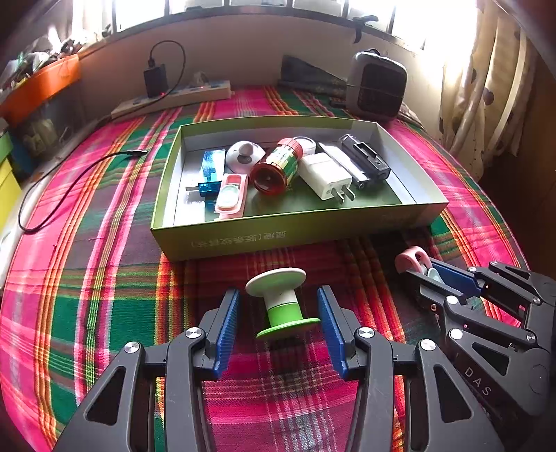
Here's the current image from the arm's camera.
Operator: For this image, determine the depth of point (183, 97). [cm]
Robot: 31.9 cm
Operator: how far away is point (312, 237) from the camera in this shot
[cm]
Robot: 14.7 cm
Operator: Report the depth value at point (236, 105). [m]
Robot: 0.323 m
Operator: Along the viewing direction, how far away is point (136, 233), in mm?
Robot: 149 mm
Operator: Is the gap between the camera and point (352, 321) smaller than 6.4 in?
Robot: yes
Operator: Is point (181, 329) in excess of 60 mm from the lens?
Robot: yes
